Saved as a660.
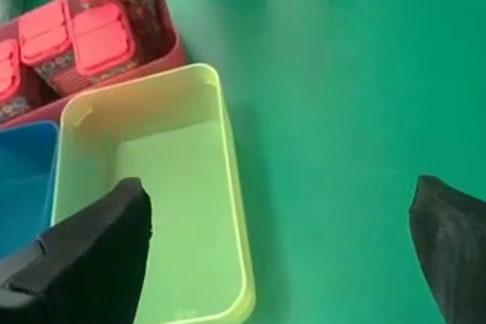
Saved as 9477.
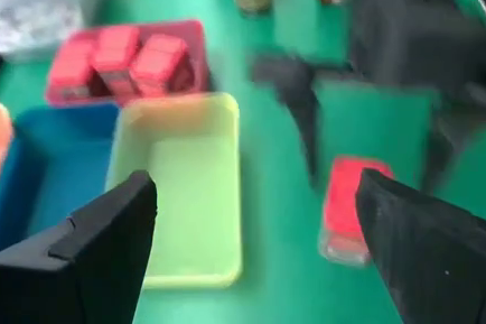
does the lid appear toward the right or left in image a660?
left
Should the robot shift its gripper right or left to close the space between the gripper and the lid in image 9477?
right
